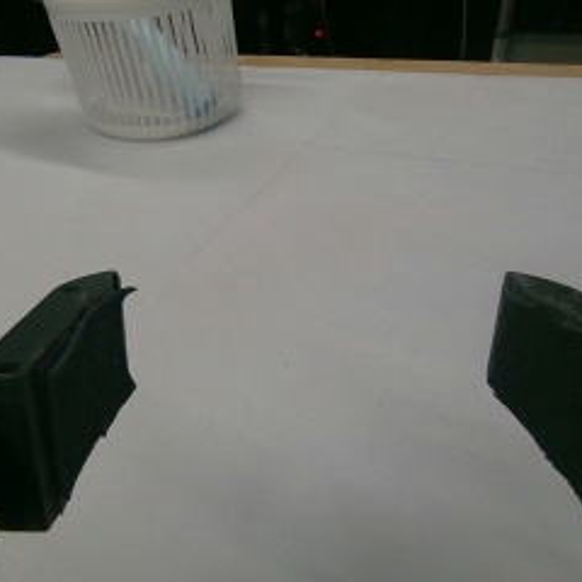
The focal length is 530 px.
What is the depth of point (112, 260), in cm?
25.8
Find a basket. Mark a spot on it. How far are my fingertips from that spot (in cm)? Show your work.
Where the fingertips would meet: pixel (307, 321), depth ≈ 11.2 cm
Basket: pixel (149, 66), depth ≈ 33.1 cm
Ahead = object depth - fingertip depth = 33.1 - 11.2 = 21.9 cm
Right of the fingertips ≈ -8.2 cm
Down from the fingertips ≈ -14.7 cm
Straight-line distance = sqrt(ahead^2 + right^2 + down^2) = sqrt(21.9^2 + (-8.2)^2 + (-14.7)^2) = 27.6 cm
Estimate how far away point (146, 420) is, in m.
0.180
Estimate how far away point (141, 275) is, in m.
0.245
